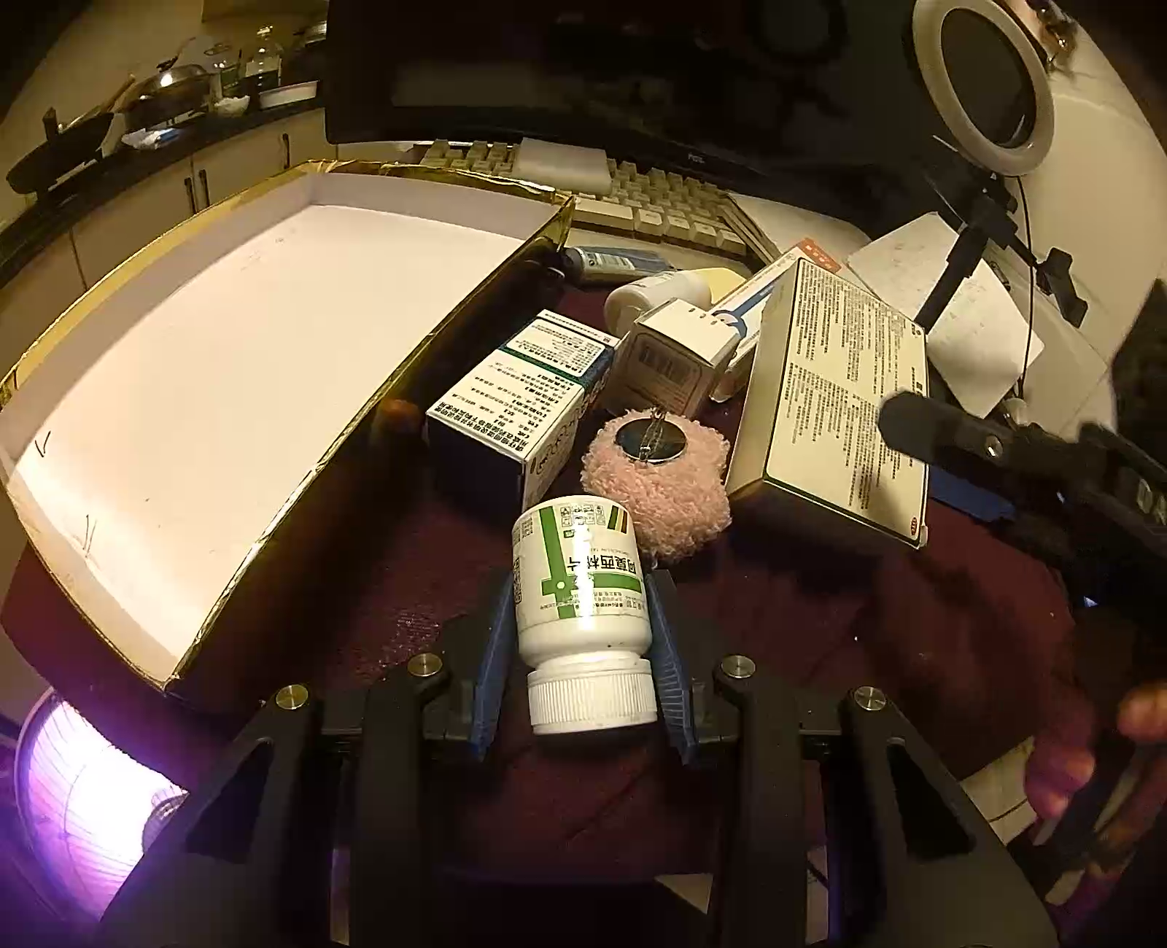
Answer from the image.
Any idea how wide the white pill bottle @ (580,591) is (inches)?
Approx. 1.2 in
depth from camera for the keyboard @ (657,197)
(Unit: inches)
Approx. 12.6 in
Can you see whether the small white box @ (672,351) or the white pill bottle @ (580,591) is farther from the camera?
The small white box
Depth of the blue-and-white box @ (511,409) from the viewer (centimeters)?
Approx. 13.6 cm
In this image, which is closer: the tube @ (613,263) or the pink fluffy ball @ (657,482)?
The pink fluffy ball
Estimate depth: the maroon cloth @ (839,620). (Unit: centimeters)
Approx. 14.5 cm
